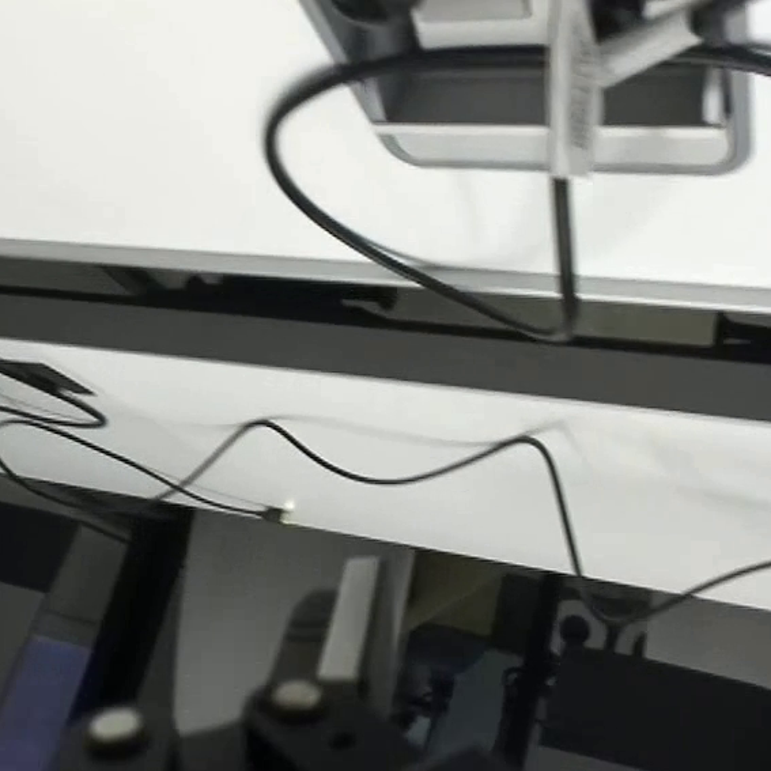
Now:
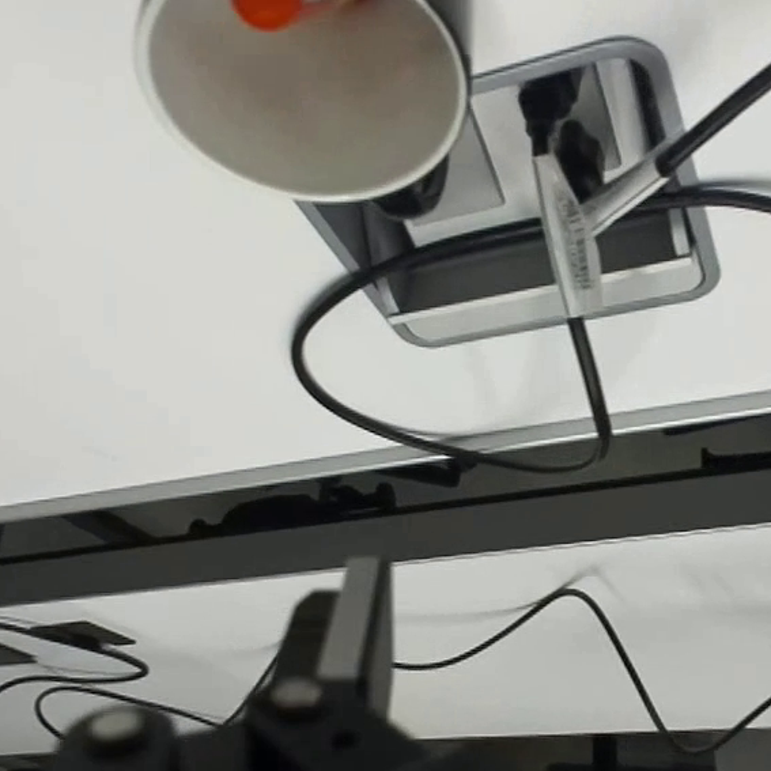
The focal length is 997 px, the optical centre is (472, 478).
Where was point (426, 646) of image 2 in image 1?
[376, 461]
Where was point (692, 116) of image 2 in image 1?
out of view
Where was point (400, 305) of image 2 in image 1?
[388, 112]
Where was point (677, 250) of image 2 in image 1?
[707, 117]
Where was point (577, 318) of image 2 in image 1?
[561, 178]
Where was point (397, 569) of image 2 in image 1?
[363, 382]
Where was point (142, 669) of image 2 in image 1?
[99, 420]
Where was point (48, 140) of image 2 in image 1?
out of view
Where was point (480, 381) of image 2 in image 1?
[471, 213]
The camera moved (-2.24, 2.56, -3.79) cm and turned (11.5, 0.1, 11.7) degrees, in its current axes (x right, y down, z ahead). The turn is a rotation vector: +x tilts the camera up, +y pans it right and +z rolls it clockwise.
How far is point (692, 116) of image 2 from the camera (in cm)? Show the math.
Match in image 1: out of view, so can't triangulate
Depth by eye ≈ 37.5 cm
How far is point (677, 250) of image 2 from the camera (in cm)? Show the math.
Match in image 1: (707, 117)
Lens distortion: small
With the camera's turn undone = (707, 117) rotated by (-11.5, -0.1, -11.7) degrees = (638, 293)
Parallax in y = 293 − 250 = 43 px
Pixels from centre = 293 − 478 = -185 px
Depth = (focal length × move down − pixels from centre × move ahead) ÷ parallax = (997 × 2.56 − (-185) × (-3.79)) ÷ 43 = (2552.32 − 701.15) ÷ 43 = 1851.17 ÷ 43 = 43.1 cm
